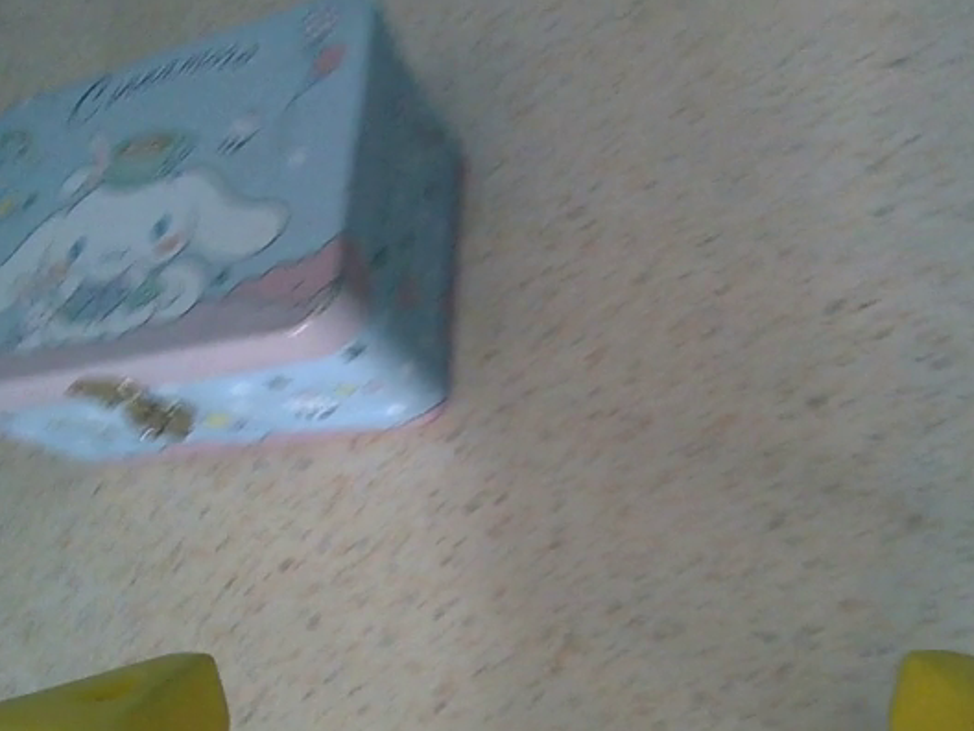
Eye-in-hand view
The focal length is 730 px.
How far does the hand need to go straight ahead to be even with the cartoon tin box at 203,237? 0.144 metres
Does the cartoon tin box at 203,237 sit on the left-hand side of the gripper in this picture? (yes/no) yes
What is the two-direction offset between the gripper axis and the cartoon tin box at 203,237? 0.102 metres to the left, 0.027 metres up
